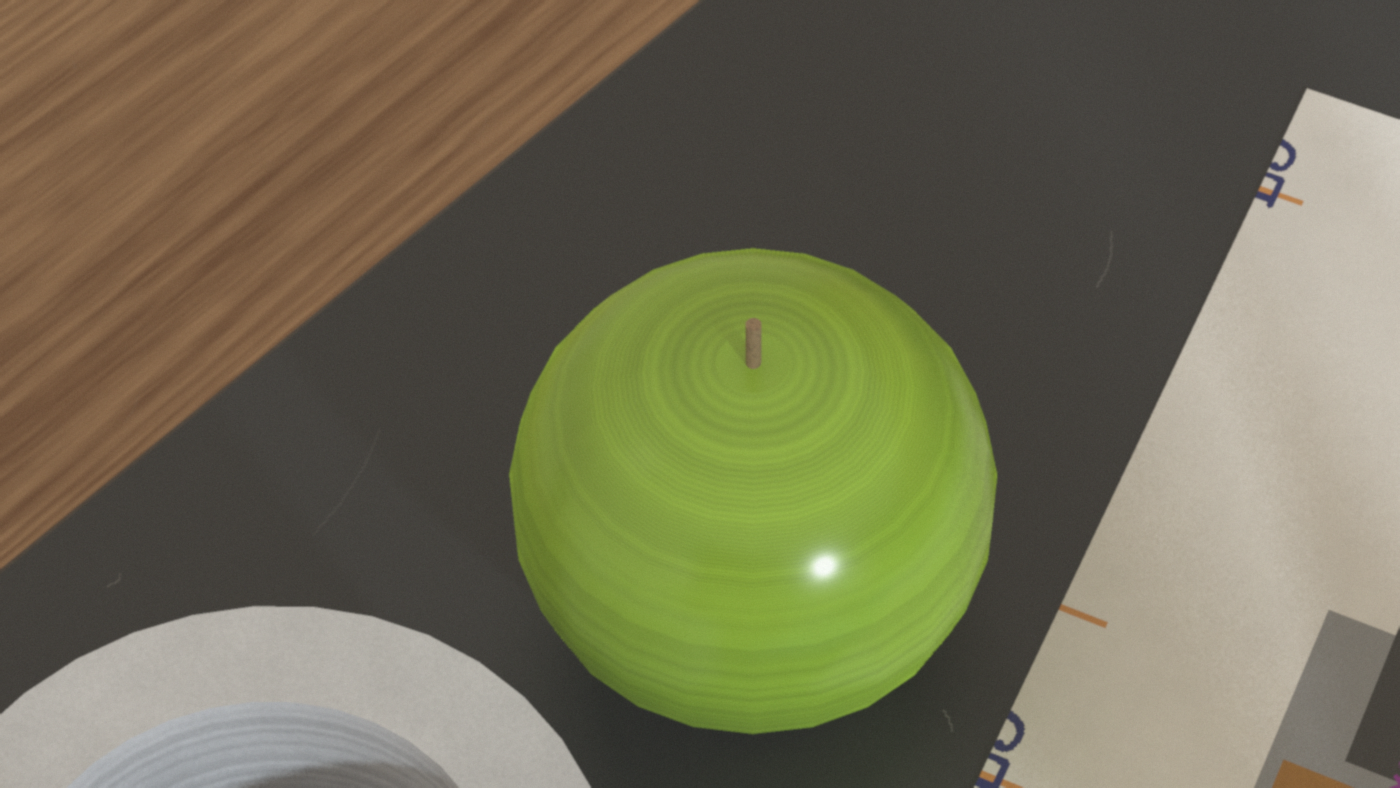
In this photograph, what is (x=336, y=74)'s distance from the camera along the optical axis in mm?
1817

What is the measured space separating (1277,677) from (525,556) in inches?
5.28

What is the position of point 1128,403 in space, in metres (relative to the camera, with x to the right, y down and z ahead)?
(0.079, 0.002, 0.574)

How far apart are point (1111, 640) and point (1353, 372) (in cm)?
7.5

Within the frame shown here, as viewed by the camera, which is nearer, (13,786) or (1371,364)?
(13,786)

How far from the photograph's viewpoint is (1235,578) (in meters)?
0.552

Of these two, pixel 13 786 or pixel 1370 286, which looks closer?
pixel 13 786

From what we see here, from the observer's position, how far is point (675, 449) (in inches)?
19.07

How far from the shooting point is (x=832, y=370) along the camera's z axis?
0.490m

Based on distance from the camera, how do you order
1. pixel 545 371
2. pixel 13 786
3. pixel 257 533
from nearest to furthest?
pixel 13 786, pixel 545 371, pixel 257 533

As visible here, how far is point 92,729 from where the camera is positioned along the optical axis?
484 millimetres

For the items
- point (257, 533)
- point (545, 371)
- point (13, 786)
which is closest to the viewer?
point (13, 786)

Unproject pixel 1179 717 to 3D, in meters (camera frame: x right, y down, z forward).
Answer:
(0.083, 0.056, 0.536)

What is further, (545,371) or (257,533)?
(257,533)

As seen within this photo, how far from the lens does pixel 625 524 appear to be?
0.486 meters

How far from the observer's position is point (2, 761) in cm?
48.1

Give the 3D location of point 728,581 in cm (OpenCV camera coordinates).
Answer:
(0.4, 2.9, 48.2)

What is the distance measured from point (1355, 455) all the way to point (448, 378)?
0.548ft

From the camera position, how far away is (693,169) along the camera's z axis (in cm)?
60.7

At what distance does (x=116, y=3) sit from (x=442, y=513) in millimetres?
1346

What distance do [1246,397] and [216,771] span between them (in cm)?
20.2

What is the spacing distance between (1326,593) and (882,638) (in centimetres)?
9.9

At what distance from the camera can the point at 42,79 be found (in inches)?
71.56
